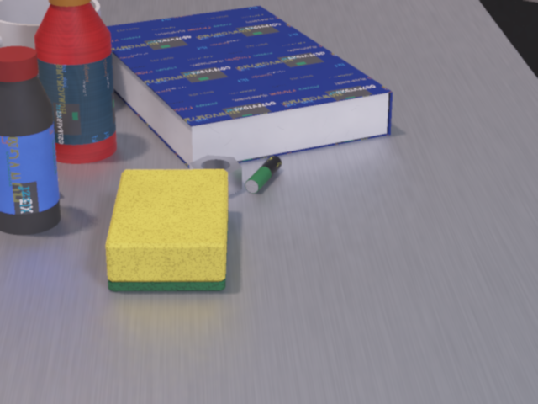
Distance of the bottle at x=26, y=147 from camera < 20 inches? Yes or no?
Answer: no
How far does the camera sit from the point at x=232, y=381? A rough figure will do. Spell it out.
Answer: twenty-five inches
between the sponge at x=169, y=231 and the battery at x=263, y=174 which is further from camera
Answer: the battery
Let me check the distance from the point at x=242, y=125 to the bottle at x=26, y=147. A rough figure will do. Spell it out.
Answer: seven inches
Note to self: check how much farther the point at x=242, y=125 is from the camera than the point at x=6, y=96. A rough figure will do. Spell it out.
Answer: five inches
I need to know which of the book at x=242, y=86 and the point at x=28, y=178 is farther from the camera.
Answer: the book at x=242, y=86
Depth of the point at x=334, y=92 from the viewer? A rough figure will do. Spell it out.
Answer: thirty-six inches
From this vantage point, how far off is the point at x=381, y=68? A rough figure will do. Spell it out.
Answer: forty-two inches
